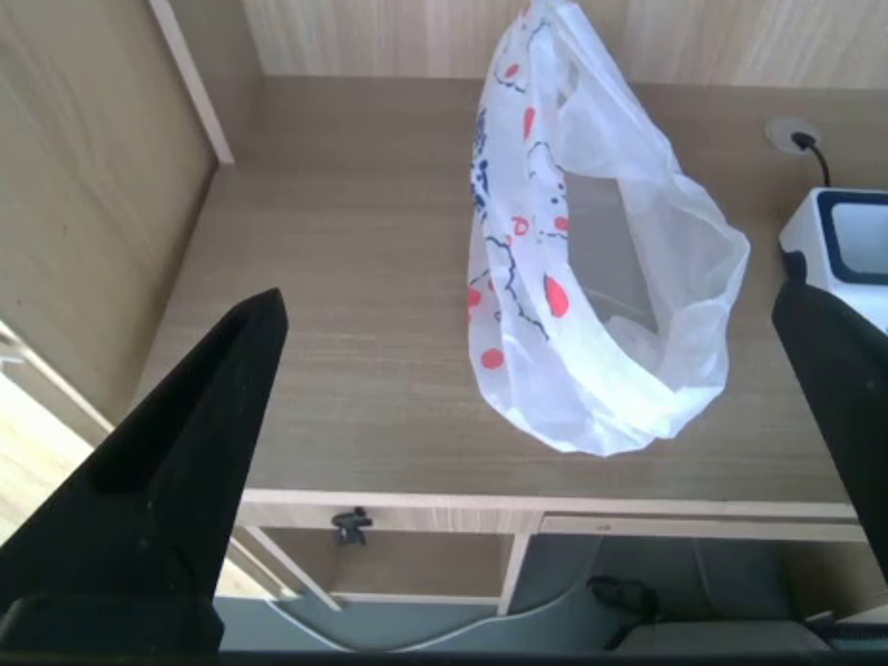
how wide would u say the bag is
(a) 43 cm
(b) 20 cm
(b) 20 cm
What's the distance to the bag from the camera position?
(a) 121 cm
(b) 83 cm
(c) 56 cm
(c) 56 cm
